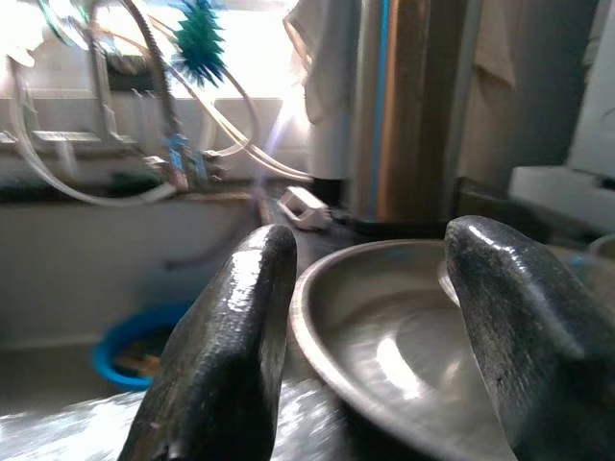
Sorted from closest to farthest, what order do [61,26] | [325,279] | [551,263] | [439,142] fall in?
[551,263] → [325,279] → [439,142] → [61,26]

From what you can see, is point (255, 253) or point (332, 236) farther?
point (332, 236)

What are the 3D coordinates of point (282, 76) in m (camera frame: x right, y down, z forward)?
(-0.034, -0.212, 0.559)

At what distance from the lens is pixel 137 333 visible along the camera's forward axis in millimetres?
532

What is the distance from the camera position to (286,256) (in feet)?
0.28

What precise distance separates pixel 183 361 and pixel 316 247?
11.68 inches

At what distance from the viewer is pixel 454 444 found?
114 mm

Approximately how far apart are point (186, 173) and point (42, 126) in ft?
0.96

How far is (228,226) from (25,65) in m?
0.32

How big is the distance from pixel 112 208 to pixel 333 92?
33.1 cm

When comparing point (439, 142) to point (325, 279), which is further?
point (439, 142)

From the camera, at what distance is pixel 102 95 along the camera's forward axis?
490mm

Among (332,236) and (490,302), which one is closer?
(490,302)

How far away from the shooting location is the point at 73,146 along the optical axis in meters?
0.48

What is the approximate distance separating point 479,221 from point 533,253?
0.070 feet

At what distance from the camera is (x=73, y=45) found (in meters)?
0.48

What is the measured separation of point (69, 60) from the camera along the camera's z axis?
0.52m

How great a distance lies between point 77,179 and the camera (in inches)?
19.90

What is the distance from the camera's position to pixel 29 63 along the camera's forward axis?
0.48 m

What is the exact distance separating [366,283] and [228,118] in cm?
39.2

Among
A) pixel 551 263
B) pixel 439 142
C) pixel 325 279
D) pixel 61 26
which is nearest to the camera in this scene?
pixel 551 263

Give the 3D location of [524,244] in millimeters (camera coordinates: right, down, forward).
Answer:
(41, 4, 71)

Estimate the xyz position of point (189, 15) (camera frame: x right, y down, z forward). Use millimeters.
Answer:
(-114, -202, 375)
